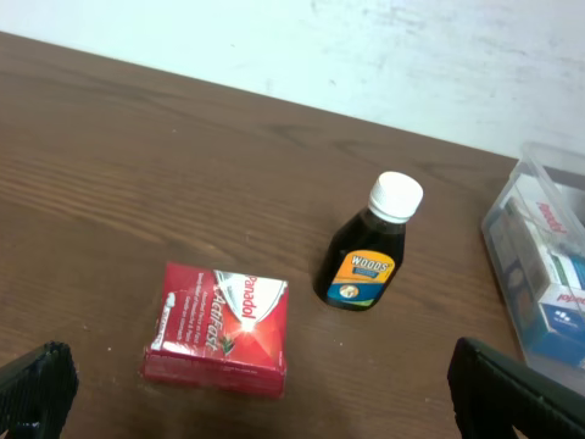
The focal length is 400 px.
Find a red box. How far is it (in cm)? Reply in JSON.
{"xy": [216, 348], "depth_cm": 23.1}
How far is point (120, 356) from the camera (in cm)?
24.9
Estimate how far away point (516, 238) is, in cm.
34.9
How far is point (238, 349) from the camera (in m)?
0.23
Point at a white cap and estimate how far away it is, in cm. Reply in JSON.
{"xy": [397, 190], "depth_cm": 25.1}
